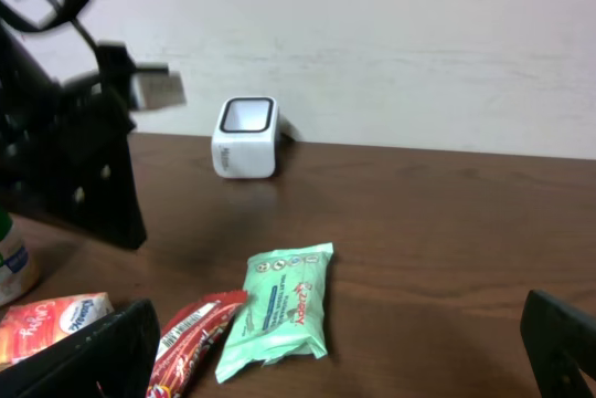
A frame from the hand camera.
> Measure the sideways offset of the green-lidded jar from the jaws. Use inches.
11.4 inches to the left
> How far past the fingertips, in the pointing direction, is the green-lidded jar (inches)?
7.3 inches
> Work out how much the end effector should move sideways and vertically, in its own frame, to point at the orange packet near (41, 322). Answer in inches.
8.9 inches to the left, then 5.0 inches down
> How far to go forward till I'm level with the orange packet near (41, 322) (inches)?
5.2 inches
